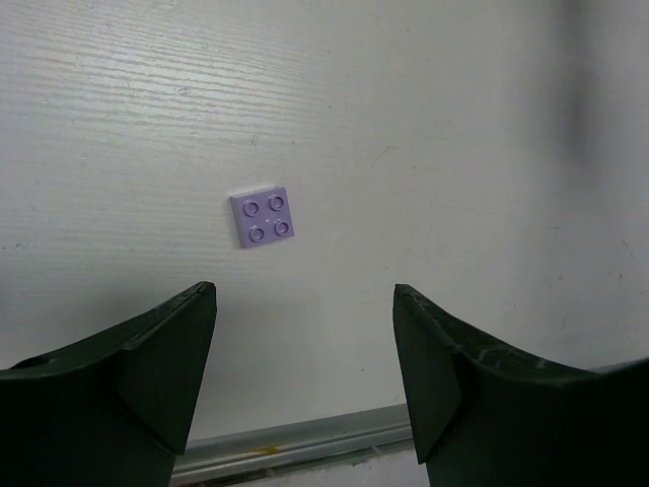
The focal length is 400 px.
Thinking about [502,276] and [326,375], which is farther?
[502,276]

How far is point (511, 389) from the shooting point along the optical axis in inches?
2.29

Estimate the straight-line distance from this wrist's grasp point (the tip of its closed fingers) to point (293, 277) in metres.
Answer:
0.128

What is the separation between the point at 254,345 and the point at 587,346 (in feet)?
1.223

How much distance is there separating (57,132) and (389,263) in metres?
0.229

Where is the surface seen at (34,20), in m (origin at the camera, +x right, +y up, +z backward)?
(-0.142, 0.114, -0.198)

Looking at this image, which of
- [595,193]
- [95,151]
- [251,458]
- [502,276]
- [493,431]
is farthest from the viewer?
[595,193]

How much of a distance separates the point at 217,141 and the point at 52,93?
0.087 metres

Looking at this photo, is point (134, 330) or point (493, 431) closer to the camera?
point (493, 431)

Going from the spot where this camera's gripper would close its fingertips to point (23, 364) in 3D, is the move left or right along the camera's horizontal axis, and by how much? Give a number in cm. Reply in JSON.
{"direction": "left", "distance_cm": 5.1}

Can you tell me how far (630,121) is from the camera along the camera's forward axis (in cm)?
39.5

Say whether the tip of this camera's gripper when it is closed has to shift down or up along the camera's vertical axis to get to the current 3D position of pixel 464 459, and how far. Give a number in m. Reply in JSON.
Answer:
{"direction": "down", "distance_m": 0.025}

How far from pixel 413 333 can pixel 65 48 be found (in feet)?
0.730

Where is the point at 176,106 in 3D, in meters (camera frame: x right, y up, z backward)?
(-0.081, 0.082, -0.230)

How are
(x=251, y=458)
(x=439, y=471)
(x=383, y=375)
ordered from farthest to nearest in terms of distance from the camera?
(x=383, y=375) > (x=251, y=458) > (x=439, y=471)

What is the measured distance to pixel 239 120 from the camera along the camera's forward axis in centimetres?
24.6

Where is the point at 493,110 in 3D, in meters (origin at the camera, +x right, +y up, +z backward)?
(0.144, 0.112, -0.323)

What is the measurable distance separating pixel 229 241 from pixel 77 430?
0.194 m

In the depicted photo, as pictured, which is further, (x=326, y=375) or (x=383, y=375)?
(x=383, y=375)

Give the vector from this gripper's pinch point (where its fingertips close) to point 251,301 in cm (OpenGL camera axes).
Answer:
(-3.8, -2.0, -11.8)

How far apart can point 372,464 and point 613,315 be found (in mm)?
320

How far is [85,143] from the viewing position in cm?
21.5

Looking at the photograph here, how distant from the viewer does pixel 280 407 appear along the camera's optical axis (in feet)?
0.951

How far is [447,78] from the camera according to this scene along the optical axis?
0.986ft

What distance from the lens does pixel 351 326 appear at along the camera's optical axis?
30.2 cm

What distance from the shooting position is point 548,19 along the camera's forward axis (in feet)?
1.085

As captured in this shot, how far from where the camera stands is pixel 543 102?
344mm
